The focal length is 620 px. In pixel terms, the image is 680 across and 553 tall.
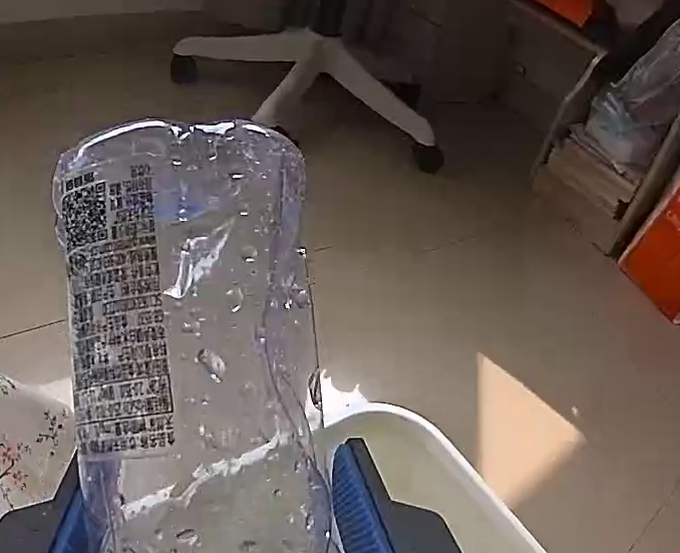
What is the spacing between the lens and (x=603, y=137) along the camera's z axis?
1.157 m

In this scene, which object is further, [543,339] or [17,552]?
[543,339]

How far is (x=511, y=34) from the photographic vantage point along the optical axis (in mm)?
1542

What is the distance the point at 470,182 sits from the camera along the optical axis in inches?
47.84

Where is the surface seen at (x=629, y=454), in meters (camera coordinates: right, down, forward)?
(0.411, 0.234, 0.768)

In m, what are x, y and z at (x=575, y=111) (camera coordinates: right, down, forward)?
(0.497, -0.337, 1.190)

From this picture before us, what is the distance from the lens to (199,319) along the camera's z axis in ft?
0.326

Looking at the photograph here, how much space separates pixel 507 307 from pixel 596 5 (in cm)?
82.3

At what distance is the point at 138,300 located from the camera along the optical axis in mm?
97

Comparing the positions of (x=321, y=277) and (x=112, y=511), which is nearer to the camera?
(x=112, y=511)

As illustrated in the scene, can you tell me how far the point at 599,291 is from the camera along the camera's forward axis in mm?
1062

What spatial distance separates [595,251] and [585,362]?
368 millimetres

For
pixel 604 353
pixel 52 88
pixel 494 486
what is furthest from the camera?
pixel 52 88

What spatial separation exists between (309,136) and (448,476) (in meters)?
0.915

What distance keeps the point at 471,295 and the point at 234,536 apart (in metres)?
0.853

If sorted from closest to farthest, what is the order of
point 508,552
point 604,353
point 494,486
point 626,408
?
1. point 508,552
2. point 494,486
3. point 626,408
4. point 604,353

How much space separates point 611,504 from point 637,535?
0.182ft

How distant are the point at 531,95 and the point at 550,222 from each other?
547 mm

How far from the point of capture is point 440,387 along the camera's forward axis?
756mm

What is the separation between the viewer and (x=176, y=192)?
102 mm

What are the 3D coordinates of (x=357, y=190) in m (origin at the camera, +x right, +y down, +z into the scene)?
(0.032, -0.147, 1.055)

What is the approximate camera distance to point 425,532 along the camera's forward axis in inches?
3.60

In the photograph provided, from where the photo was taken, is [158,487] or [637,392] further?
[637,392]
